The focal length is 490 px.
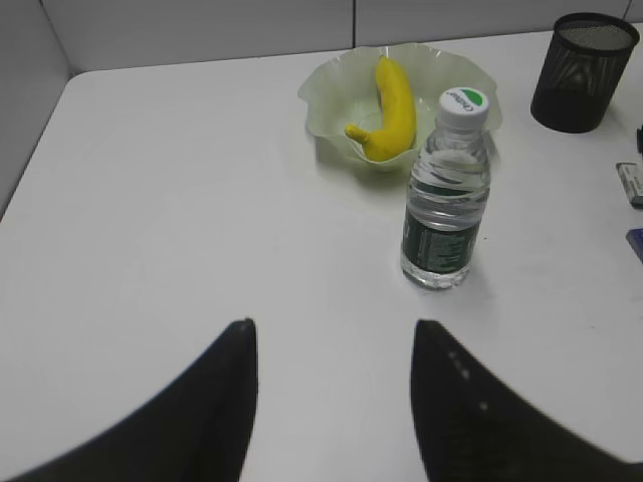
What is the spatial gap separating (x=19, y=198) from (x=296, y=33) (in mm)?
392

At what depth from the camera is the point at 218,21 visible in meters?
0.647

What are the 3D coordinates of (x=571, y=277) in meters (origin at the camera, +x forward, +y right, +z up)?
(0.422, 0.211, -0.048)

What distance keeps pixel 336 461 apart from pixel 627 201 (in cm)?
36.8

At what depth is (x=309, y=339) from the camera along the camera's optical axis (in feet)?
1.282

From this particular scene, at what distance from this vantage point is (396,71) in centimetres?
57.2

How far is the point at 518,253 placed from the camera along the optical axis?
44.1 cm

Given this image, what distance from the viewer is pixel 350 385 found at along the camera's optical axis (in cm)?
36.5

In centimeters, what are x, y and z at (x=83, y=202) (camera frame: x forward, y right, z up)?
(50.8, -24.3, 2.0)

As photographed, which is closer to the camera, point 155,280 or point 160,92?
point 155,280

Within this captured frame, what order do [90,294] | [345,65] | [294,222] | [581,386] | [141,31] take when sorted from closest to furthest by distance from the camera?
[581,386], [90,294], [294,222], [345,65], [141,31]

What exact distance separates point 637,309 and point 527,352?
4.05 inches

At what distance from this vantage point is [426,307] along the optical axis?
0.407 m

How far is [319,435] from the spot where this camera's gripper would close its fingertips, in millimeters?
248

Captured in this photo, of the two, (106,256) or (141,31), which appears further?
(141,31)

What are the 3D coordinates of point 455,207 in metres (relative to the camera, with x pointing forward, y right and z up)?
(0.344, 0.093, 0.010)

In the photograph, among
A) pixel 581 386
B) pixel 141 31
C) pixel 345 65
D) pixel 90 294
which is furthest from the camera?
pixel 141 31

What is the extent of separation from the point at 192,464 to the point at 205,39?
669mm

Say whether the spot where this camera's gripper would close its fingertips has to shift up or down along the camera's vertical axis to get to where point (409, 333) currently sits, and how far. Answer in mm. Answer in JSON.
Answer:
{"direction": "down", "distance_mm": 54}

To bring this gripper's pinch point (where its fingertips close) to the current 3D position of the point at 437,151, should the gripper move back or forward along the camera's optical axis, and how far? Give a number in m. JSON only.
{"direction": "forward", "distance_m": 0.207}

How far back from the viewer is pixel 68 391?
370 mm

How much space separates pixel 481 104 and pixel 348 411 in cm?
22.7

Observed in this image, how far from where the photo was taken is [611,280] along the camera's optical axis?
0.419m

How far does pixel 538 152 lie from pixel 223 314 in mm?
370

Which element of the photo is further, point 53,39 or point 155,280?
point 53,39

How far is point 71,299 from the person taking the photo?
426 millimetres

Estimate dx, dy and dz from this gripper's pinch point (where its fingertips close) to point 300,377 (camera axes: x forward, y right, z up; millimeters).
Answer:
(251, -18, -81)
